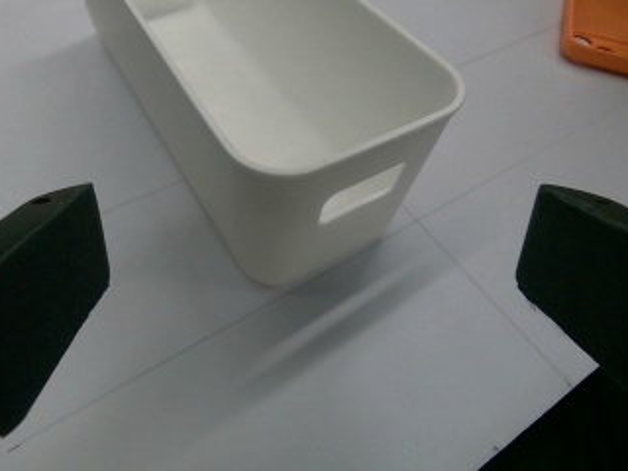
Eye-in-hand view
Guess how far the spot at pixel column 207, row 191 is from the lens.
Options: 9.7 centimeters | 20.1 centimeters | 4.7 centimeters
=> 20.1 centimeters
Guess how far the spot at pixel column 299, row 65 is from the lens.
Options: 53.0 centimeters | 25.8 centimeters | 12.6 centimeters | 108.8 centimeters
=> 25.8 centimeters
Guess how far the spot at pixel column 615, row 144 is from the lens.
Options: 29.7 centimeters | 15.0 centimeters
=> 29.7 centimeters
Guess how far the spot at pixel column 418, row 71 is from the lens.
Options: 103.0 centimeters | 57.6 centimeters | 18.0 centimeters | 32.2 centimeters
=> 18.0 centimeters
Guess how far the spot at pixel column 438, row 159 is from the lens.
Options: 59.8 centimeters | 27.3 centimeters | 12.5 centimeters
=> 27.3 centimeters
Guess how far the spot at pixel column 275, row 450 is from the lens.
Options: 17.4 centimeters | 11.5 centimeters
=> 17.4 centimeters
